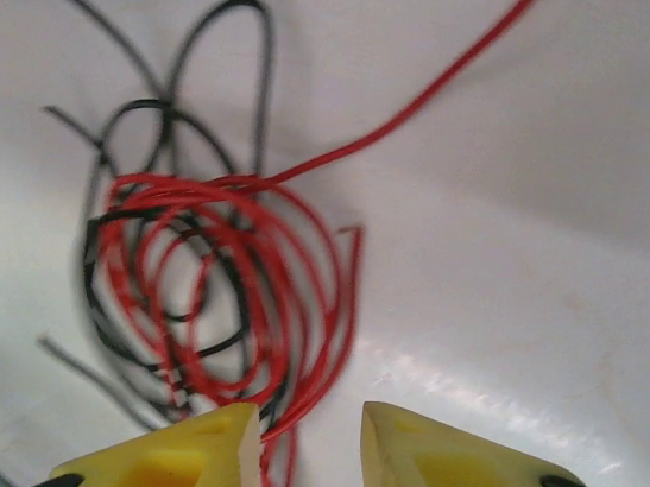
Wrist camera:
how much further back is the point at [105, 299] compared to the point at [570, 134]
Answer in metres. A rough figure will do.
0.09
Can you tell how far the point at [227, 335] is from the camera, in metres? A rough figure will do.
0.19
nearer the camera? the point at [469, 322] or the point at [83, 404]
point at [469, 322]
From the camera, how far is the point at [115, 77], in metres? A rough figure will do.
0.19
Give me the range from the camera to the point at [377, 356]. Answer in metres. A rough figure will do.
0.16
How far is the point at [105, 299] from the point at [115, 77], in metres? A rough figure will do.
0.10
